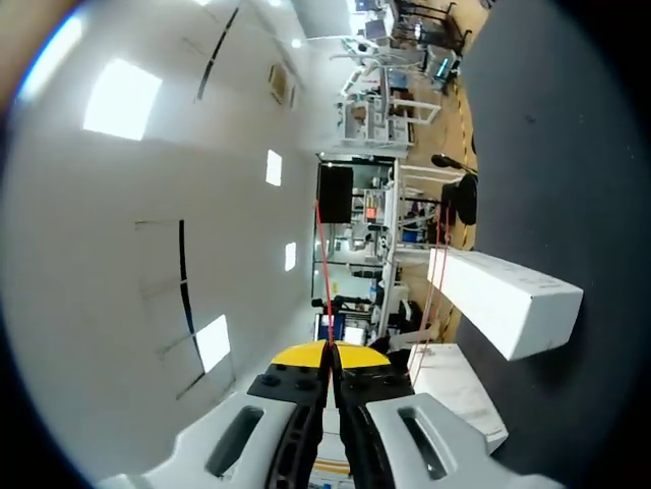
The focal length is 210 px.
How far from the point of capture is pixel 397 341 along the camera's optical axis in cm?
180.1

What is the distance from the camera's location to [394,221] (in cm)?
172.0

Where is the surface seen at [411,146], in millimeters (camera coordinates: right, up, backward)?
(1685, 2167, -3931)

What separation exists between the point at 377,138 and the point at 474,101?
13.510 ft

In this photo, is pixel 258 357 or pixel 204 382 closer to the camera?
pixel 204 382

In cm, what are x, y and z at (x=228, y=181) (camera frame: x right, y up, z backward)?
(-126.3, 82.5, -232.9)

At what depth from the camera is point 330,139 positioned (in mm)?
4409

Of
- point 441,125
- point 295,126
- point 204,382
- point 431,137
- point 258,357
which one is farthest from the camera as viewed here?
point 295,126

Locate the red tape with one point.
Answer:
(324, 266)

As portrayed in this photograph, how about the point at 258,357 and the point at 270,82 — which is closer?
the point at 270,82

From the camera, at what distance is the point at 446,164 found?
102.1 cm

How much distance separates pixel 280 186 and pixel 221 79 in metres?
2.407

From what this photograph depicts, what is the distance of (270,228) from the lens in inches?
144.74

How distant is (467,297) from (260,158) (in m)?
3.422

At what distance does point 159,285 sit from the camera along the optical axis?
4.605 feet

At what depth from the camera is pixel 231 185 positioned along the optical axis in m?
2.407

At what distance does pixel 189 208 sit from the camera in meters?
1.747

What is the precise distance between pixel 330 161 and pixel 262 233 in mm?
3244
